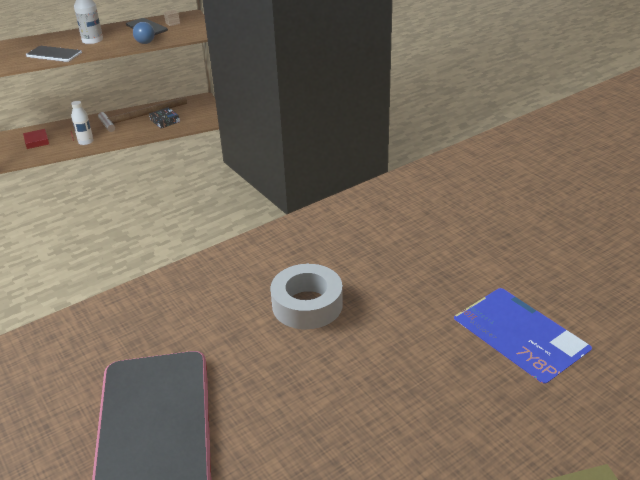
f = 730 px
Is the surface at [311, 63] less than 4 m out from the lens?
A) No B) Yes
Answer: B
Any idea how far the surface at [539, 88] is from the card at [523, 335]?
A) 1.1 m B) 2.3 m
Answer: B
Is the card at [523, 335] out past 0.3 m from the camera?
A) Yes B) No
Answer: A
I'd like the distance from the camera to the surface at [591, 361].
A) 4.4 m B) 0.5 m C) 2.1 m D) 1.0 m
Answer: B
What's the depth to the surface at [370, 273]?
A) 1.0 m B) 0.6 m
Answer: B
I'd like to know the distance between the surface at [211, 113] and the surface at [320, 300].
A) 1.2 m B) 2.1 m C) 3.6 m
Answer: B
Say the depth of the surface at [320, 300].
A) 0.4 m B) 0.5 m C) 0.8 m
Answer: B
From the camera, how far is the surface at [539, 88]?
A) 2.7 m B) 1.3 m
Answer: A
